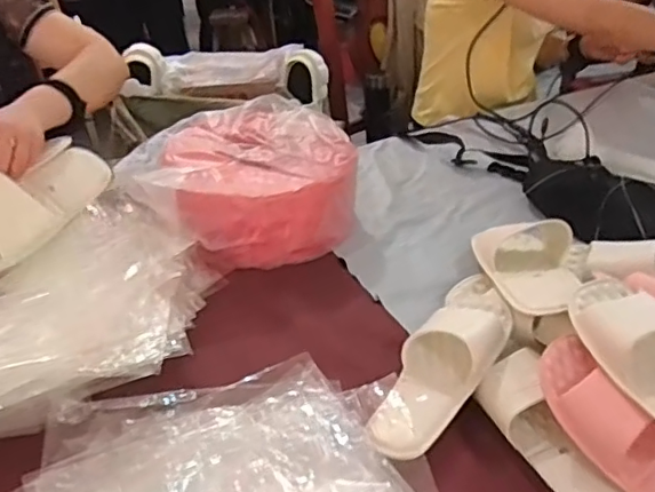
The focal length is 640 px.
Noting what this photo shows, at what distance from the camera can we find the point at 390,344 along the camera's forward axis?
746 mm

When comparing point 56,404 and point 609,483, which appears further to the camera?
point 56,404

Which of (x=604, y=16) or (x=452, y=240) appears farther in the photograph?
(x=604, y=16)

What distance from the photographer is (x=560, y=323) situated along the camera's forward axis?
0.690 m

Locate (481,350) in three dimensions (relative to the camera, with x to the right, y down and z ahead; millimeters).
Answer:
(162, 110, 670)

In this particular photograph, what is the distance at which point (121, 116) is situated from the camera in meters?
1.314

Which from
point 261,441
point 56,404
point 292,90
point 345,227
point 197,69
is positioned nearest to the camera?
point 261,441

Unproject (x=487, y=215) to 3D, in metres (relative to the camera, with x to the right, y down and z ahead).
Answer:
(0.239, -0.045, 0.952)

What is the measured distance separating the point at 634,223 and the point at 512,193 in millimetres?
195

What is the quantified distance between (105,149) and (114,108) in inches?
3.67

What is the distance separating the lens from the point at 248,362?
2.408 feet

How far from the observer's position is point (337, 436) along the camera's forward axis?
0.598m

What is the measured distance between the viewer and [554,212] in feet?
3.062

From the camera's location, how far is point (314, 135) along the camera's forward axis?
92.5 centimetres

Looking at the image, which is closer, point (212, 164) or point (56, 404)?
point (56, 404)

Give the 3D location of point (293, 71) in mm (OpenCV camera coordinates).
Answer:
(-69, -351, 1292)

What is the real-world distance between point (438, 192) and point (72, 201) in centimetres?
53.7

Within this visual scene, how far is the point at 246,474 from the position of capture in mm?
586

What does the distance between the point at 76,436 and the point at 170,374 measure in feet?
0.396

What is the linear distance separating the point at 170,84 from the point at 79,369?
2.884ft

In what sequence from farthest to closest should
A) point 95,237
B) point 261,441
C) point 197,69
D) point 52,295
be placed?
point 197,69 > point 95,237 > point 52,295 > point 261,441

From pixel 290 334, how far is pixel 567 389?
0.320 metres

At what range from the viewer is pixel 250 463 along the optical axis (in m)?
0.590
